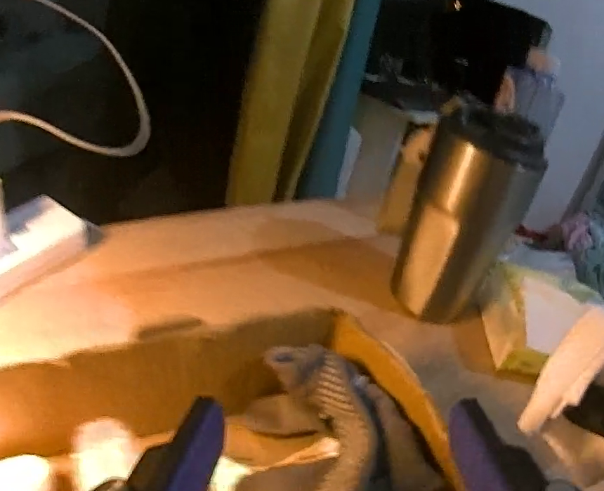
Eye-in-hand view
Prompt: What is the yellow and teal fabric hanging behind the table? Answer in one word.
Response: Curtain

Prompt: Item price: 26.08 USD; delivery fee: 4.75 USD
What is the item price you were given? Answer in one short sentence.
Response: The item price is 26.08 USD.

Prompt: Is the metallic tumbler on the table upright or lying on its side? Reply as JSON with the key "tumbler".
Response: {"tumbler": "upright"}

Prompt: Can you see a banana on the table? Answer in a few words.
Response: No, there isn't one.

Prompt: Say the depth of the surface at (375, 456). Use m. Roughly is fine.
Response: around 0.16 meters

